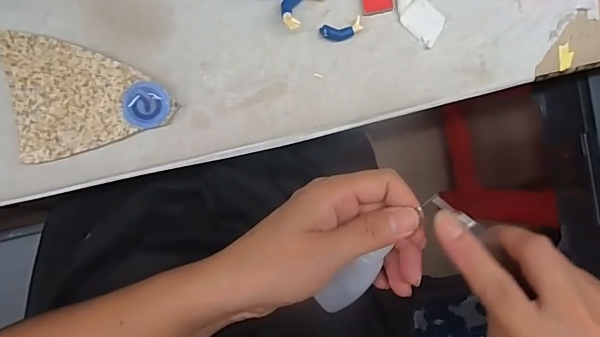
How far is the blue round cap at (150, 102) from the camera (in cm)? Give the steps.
Edges: (122, 105), (172, 105)
Actual size ≈ 3.3 cm
Size in pixels = 172 − 122 = 50 px
Focal length ≈ 420 px
Depth = focal length × actual size ÷ size in pixels = 420 × 3.3 ÷ 50 = 27.7 cm
